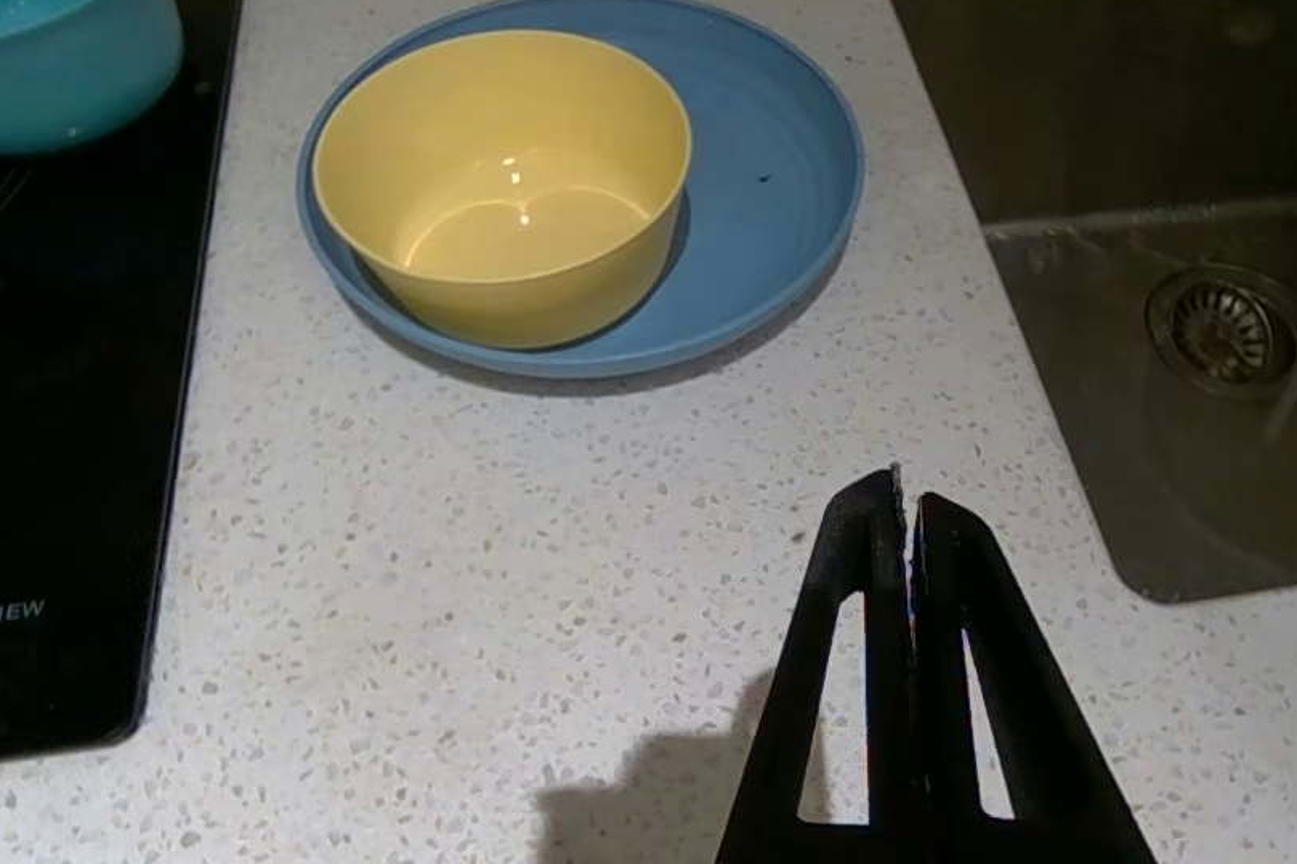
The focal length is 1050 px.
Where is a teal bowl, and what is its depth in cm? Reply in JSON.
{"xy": [13, 56], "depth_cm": 33.6}
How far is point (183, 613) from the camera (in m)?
0.294
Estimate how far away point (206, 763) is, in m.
0.273
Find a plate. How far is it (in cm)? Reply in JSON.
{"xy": [775, 177], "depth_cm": 38.3}
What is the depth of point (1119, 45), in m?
0.611
